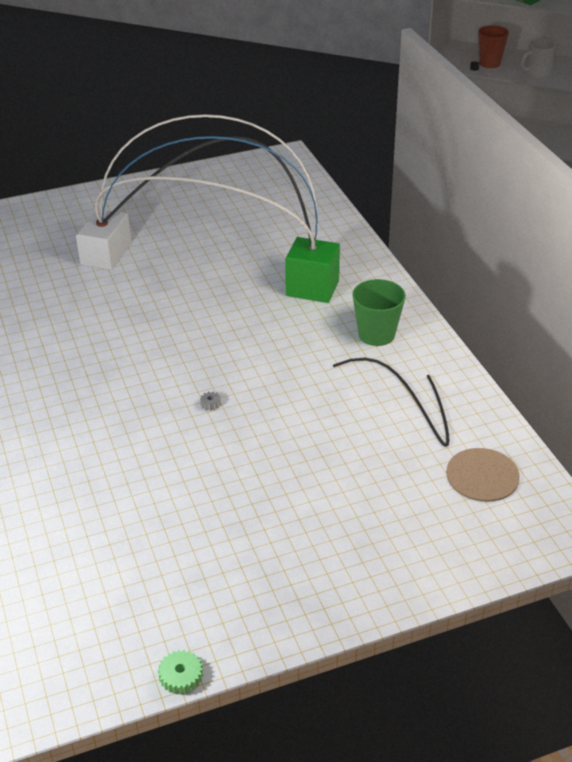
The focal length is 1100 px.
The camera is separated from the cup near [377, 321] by 1.74m.
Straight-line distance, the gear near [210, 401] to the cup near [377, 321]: 0.30m.
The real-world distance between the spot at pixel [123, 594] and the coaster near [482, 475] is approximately 0.53m.
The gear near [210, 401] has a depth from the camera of 1.67m.
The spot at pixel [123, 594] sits 1.41m from the camera.
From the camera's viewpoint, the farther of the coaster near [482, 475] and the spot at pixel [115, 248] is the spot at pixel [115, 248].
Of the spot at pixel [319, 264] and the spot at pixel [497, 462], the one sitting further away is the spot at pixel [319, 264].
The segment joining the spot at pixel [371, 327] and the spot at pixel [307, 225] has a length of 0.22m.
